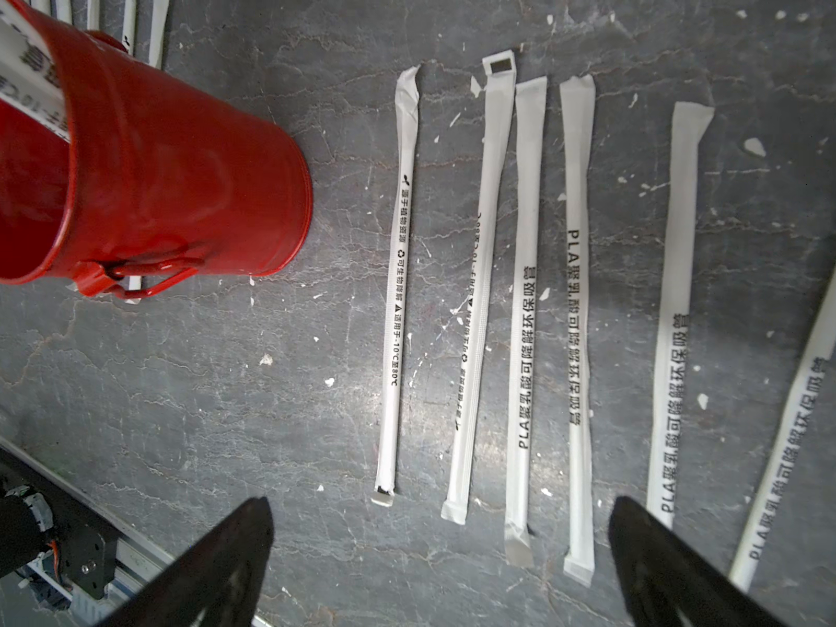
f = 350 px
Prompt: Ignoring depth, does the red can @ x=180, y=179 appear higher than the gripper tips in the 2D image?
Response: yes

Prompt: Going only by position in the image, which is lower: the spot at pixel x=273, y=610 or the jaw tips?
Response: the spot at pixel x=273, y=610

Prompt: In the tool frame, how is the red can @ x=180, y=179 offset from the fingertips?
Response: 11.0 cm to the left / 7.0 cm up / 8.7 cm forward

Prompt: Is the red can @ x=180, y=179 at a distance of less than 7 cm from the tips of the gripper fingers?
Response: no

